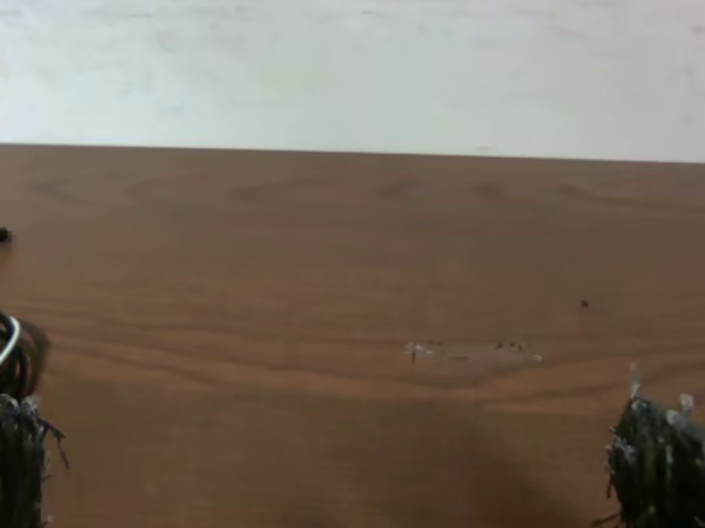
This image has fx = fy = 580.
**Question:** Q: distance between the spot at pixel (430, 387) and the spot at pixel (239, 179)?
[1] 30.6 centimeters
[2] 16.6 centimeters
[3] 9.0 centimeters
**Answer:** [1] 30.6 centimeters

**Question:** Could you work out the distance between the spot at pixel (267, 230) and the spot at pixel (513, 223)?
[1] 5.8 centimeters
[2] 20.5 centimeters
[3] 10.9 centimeters
**Answer:** [2] 20.5 centimeters

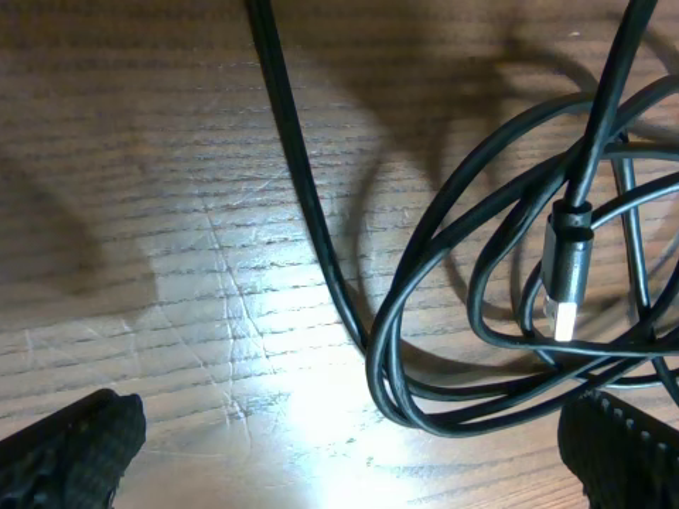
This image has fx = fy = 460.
**Question:** Q: distance between the spot at pixel (450, 276) and the plug @ (563, 276)?
[1] 2.3 centimeters
[2] 1.2 centimeters
[3] 4.6 centimeters
**Answer:** [3] 4.6 centimeters

**Question:** Could you work out the distance between the spot at pixel (645, 478) and the spot at pixel (484, 272)?
[1] 6.0 centimeters
[2] 3.8 centimeters
**Answer:** [1] 6.0 centimeters

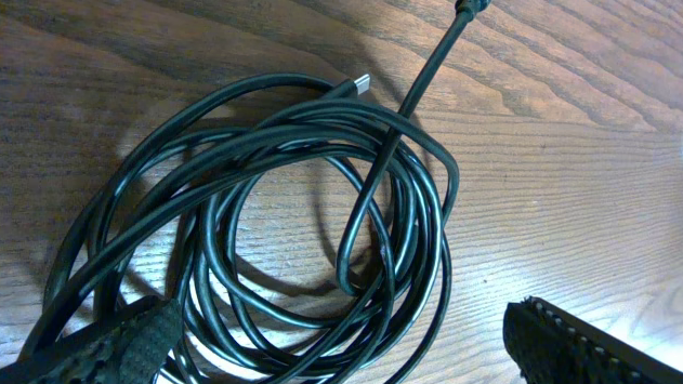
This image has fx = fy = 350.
**Question:** Q: distance between the coil @ (429, 214) and the spot at pixel (499, 370)?
[1] 86.8 centimeters
[2] 51.0 centimeters
[3] 17.6 centimeters
[4] 29.9 centimeters
**Answer:** [3] 17.6 centimeters

**Question:** Could you work out the distance between the spot at pixel (507, 319) and the spot at pixel (149, 154)?
[1] 16.5 centimeters
[2] 11.0 centimeters
**Answer:** [2] 11.0 centimeters

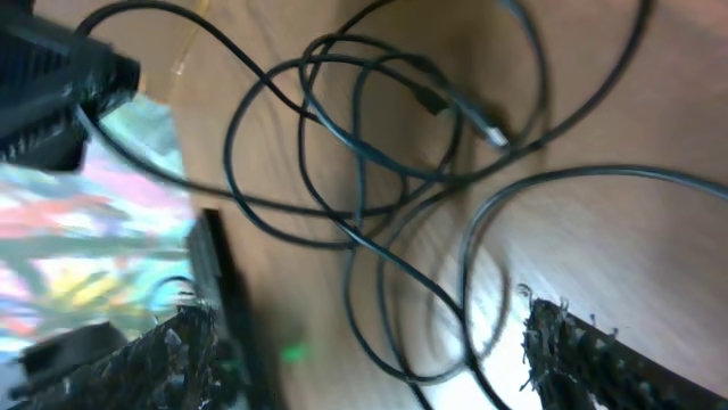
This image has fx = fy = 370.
**Question:** Q: distance between the counter @ (683, 114) and the spot at pixel (43, 63)?
[1] 46.6 centimeters
[2] 26.3 centimeters
**Answer:** [2] 26.3 centimeters

**Question:** Could you work out the distance between the spot at pixel (466, 338) and the spot at pixel (336, 96)?
[1] 43.5 centimeters
[2] 151.2 centimeters
[3] 23.4 centimeters
[4] 81.1 centimeters
**Answer:** [3] 23.4 centimeters

